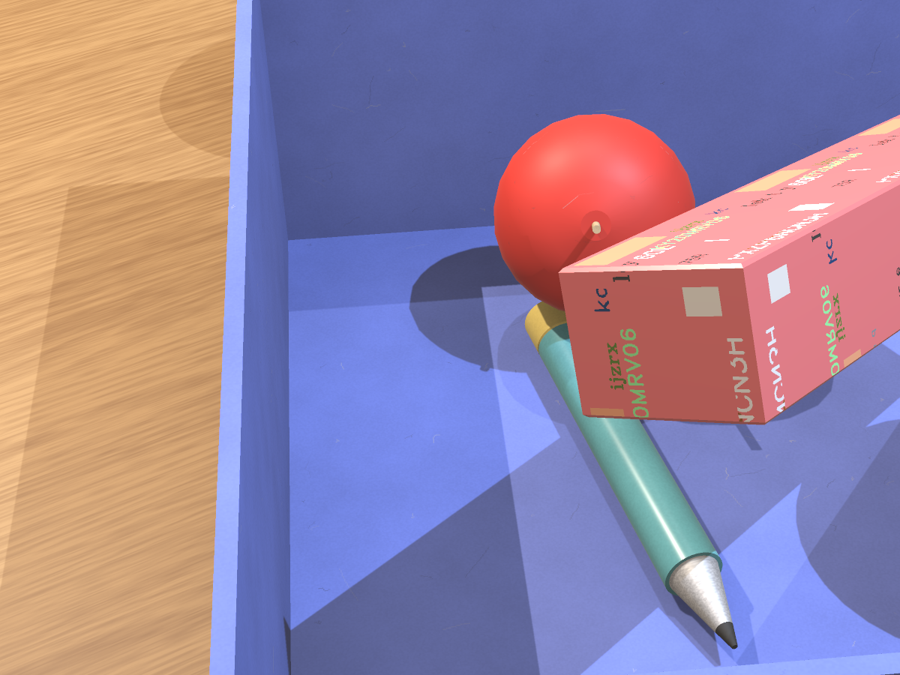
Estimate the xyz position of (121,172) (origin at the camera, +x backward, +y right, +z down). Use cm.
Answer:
(-62.7, -12.9, -6.4)

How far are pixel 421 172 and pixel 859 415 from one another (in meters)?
0.174

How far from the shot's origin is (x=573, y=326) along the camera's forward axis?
1.116ft

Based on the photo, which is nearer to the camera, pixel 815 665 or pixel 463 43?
pixel 815 665

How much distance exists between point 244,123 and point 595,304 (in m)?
0.137

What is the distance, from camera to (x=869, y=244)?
1.158ft

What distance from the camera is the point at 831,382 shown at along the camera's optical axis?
51.8 cm

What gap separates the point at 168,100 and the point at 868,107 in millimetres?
284

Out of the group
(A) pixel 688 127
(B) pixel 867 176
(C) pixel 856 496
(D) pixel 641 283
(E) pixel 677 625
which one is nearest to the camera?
(D) pixel 641 283

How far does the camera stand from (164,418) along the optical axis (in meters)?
0.521

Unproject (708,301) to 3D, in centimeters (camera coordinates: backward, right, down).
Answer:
(-31.7, 5.1, -0.7)

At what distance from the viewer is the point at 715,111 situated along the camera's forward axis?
0.561 metres

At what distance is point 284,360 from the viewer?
51.0 centimetres

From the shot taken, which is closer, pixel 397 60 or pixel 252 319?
pixel 252 319

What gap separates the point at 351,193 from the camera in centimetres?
57.1

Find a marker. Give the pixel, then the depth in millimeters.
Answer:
[640, 485], 463 millimeters

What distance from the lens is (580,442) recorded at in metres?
0.500

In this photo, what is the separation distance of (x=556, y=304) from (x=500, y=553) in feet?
0.279
